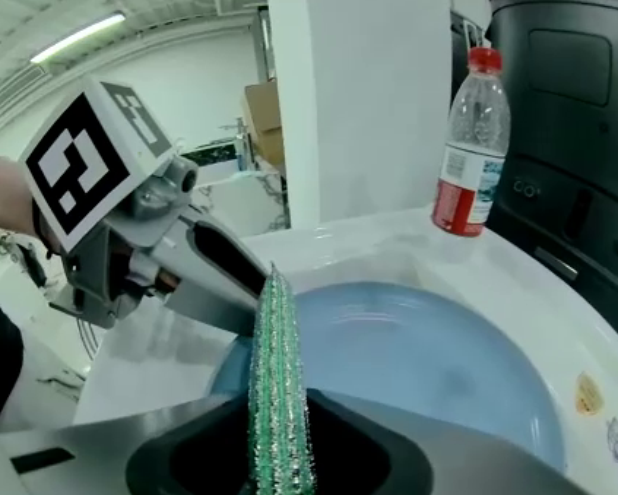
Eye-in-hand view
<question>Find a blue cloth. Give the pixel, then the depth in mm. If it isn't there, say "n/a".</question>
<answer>n/a</answer>
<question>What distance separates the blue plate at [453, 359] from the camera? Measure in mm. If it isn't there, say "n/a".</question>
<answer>160 mm</answer>
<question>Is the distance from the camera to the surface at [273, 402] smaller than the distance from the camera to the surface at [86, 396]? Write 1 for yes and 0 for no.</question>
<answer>1</answer>
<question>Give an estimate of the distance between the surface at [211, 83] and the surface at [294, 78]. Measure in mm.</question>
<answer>3514 mm</answer>
